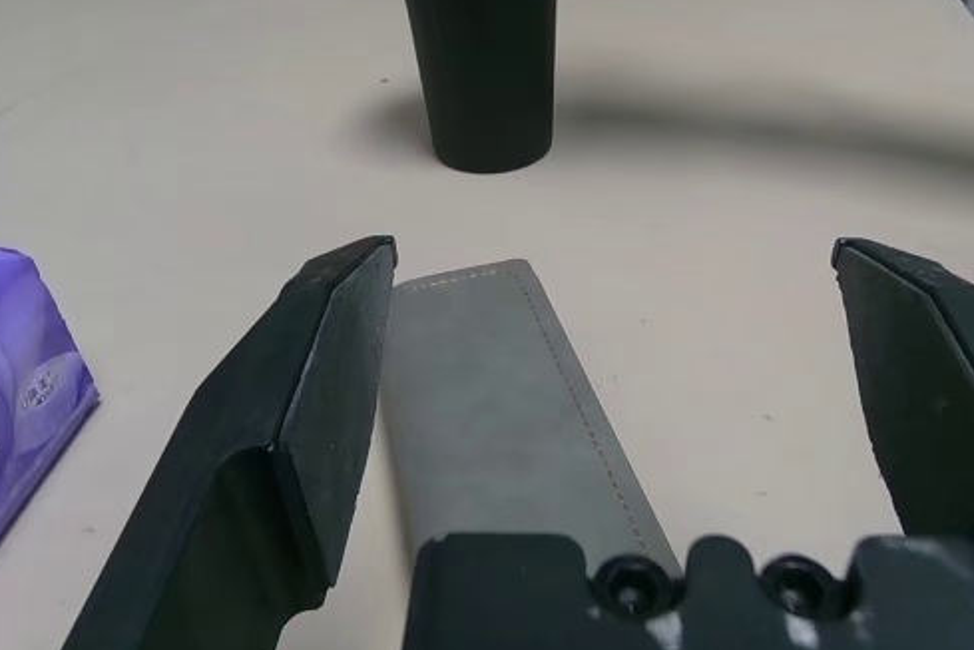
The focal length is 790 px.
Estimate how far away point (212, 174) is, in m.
0.386
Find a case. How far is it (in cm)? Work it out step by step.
Pixel: (510, 415)
Endpoints: (388, 455), (604, 414)
Size in pixels = √((604 − 388)² + (455 − 414)²) = 220 px
Actual size ≈ 5.9 cm
Distance from the camera = focal length × actual size / size in pixels = 790 × 5.9 / 220 = 21.2 cm
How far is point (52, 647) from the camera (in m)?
0.186
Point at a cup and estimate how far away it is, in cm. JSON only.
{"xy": [481, 28], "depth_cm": 33.3}
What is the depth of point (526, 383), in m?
0.221
